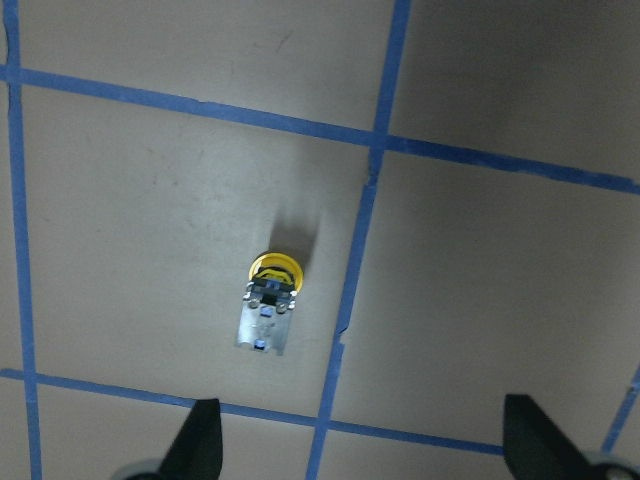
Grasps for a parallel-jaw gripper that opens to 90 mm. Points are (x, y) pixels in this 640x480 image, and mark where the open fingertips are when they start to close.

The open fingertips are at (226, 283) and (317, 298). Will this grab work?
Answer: Yes

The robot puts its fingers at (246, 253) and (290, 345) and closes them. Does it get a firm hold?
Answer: Yes

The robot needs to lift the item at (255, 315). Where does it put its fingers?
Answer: [[232, 293], [309, 307]]

